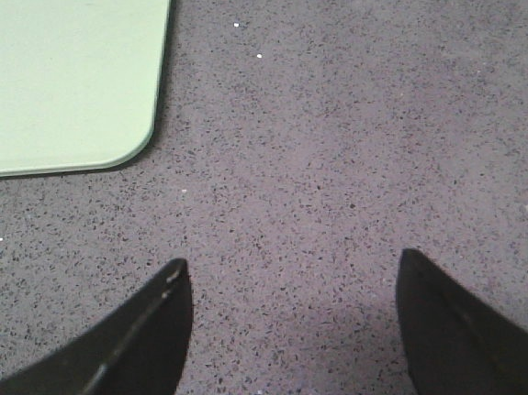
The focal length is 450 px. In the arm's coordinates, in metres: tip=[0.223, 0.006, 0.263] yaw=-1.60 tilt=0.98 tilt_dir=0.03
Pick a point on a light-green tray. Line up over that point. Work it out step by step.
Light-green tray: pixel (84, 19)
Spot straight below the gripper: (332, 394)
Gap right in the picture: about -0.211 m
Gap up in the picture: about 0.322 m
Picture right, in the arm's axes = (cos(yaw), sin(yaw)) = (cos(-1.60), sin(-1.60)) = (-0.029, -1.000)
Picture up, in the arm's axes = (-sin(yaw), cos(yaw)) = (1.000, -0.029)
Move = gap right * picture right + gap up * picture up = -0.211 * (-0.029, -1.000) + 0.322 * (1.000, -0.029) = (0.328, 0.202) m
New position = tip + move = (0.223, 0.006) + (0.328, 0.202) = (0.551, 0.208) m
Length of the move = sqrt(0.328^2 + 0.202^2) = 0.385 m
Already lined up (within 0.02 m)? 0.385 >= 0.02, so no
